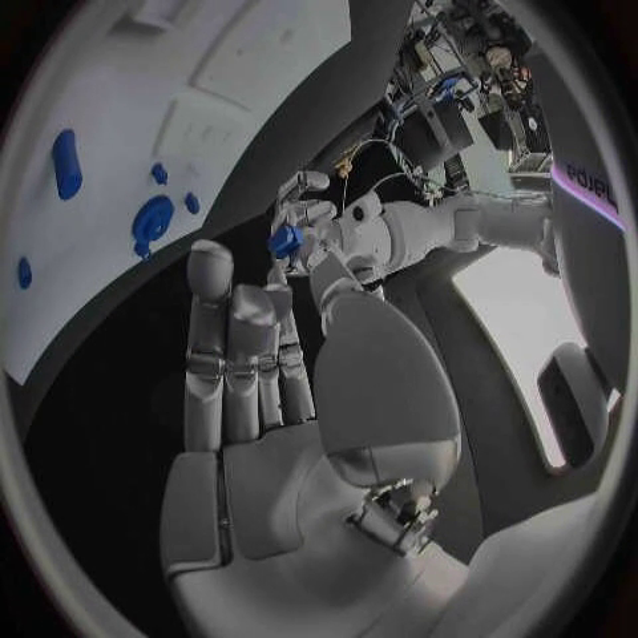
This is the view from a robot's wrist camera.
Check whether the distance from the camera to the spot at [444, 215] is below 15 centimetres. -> nope
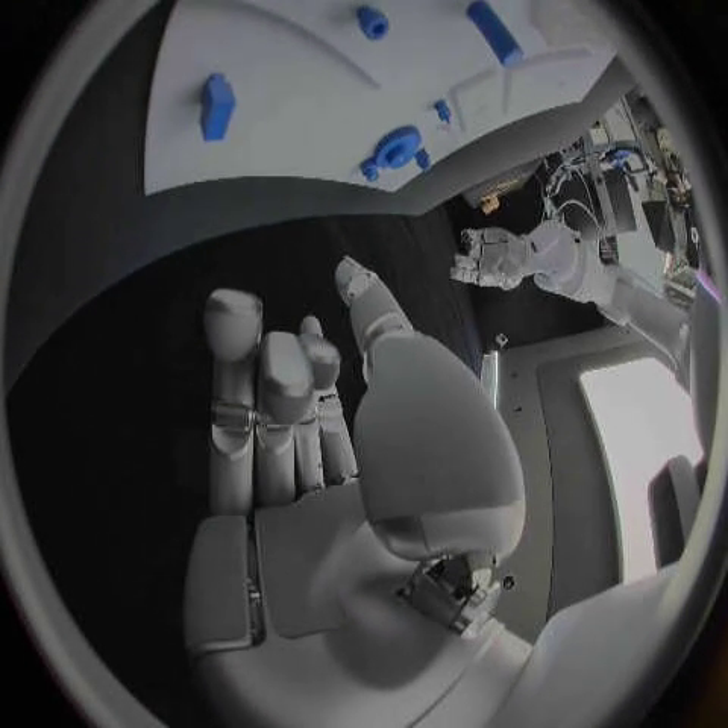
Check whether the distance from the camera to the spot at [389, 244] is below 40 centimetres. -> nope
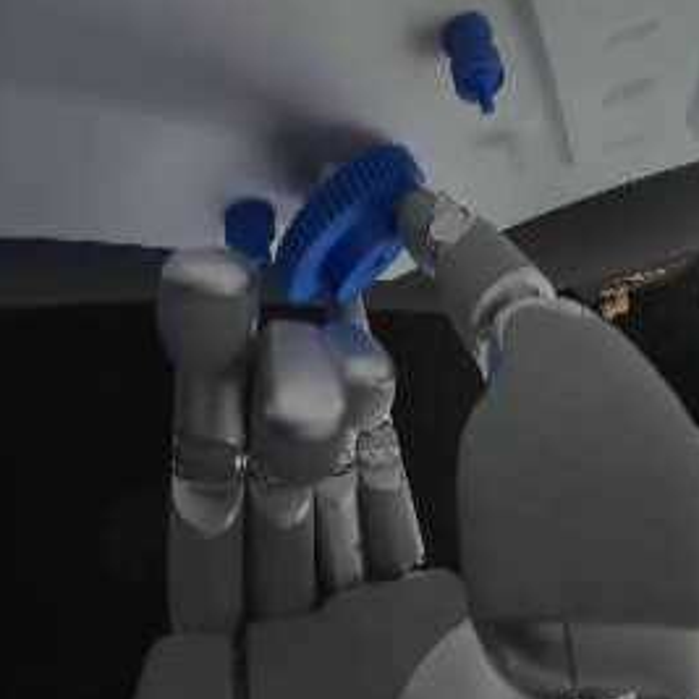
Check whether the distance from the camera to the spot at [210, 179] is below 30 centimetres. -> yep
